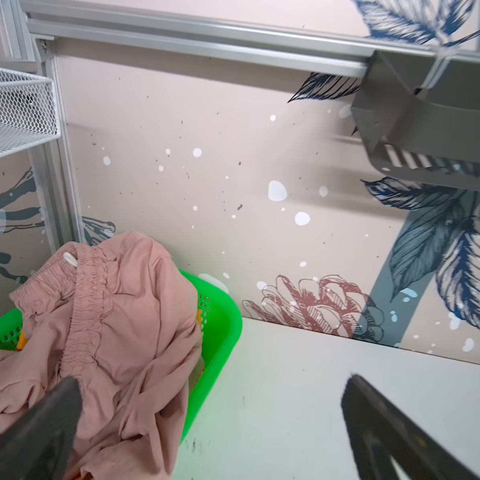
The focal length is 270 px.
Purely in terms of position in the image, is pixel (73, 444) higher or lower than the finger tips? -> In the image, pixel (73, 444) appears lower than the finger tips.
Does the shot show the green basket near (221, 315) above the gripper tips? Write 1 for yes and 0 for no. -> 1.
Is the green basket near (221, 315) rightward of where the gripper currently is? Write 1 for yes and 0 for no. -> 1
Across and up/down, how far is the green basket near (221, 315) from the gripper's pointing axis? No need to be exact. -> The gripper should go 1 inch right and 8 inches down.
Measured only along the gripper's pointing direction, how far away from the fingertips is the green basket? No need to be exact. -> The green basket: 10 inches.
